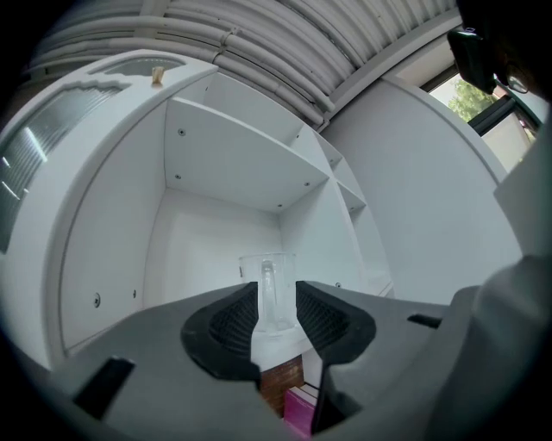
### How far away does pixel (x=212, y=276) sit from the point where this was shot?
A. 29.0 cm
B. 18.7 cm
A

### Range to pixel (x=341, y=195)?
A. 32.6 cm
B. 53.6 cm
A

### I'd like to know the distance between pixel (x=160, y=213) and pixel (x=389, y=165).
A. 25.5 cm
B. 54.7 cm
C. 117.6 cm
C

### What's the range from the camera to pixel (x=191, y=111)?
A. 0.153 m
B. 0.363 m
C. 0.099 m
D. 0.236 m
A

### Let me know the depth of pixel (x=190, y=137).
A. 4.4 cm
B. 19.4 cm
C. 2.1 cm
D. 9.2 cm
B

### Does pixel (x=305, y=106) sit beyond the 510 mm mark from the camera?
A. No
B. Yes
B

